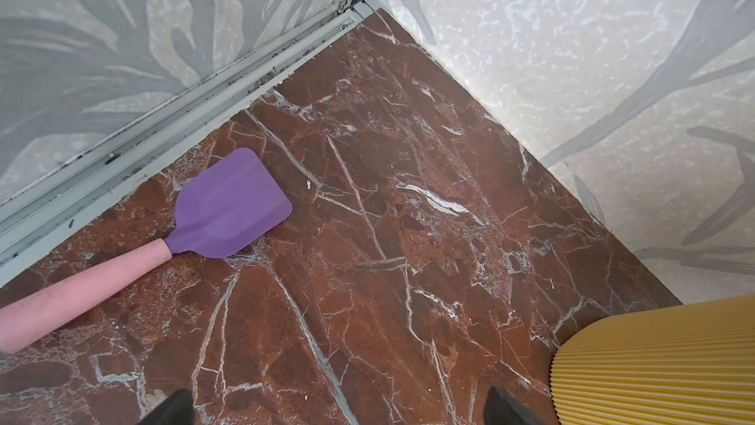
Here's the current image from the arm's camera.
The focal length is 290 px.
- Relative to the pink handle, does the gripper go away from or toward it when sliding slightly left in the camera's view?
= toward
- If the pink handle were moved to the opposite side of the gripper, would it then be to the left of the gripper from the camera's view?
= no
